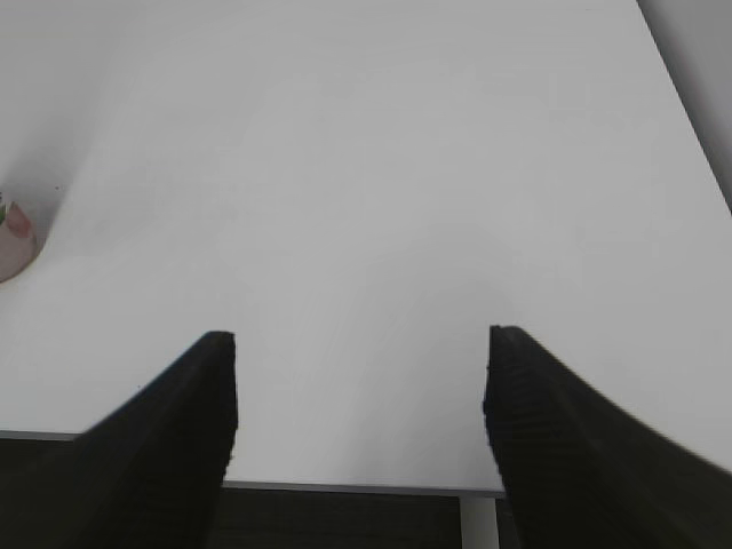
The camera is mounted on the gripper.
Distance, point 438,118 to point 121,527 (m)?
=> 0.470m.
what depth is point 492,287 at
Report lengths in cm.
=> 40.0cm.
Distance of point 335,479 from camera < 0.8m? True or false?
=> True.
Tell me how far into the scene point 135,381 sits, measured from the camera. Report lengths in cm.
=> 36.9cm.
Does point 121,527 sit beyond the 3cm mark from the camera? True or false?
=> True.
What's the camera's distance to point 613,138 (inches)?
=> 18.9in.
